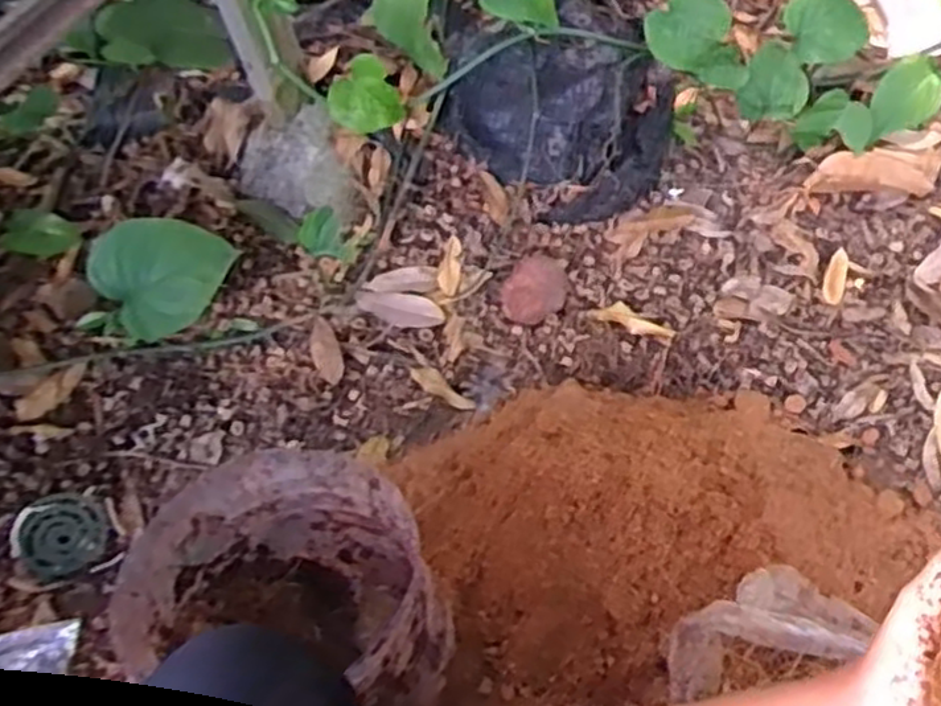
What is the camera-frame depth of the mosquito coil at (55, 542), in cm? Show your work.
Opposite edges: (9, 535), (111, 535)
True size parallel to the image plane ≈ 11.4 cm
Apparent size = 111 - 9 = 102 px
Focal length ≈ 900 px
Distance from the camera = focal length * true size / apparent size = 900 * 11.4 / 102 = 100.6 cm
